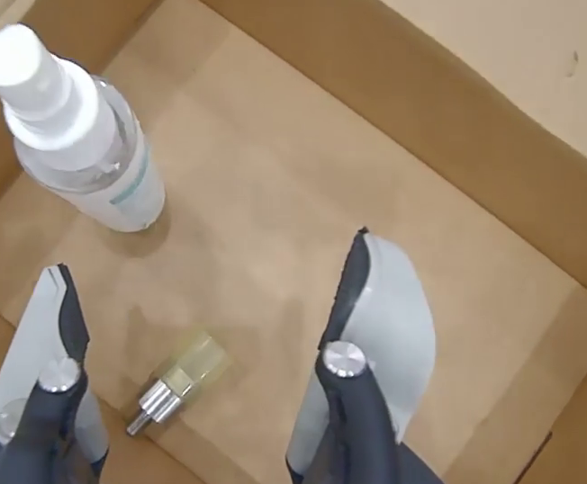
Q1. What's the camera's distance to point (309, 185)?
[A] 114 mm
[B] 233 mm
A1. [B]

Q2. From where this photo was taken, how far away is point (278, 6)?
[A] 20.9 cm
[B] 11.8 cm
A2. [A]

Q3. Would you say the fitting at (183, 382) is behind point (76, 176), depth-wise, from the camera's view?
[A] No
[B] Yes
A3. [B]

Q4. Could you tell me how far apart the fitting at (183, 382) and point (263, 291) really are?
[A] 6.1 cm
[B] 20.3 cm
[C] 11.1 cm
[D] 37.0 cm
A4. [A]

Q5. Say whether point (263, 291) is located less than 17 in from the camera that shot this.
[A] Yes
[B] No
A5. [A]

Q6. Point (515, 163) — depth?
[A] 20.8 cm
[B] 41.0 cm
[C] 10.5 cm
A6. [A]

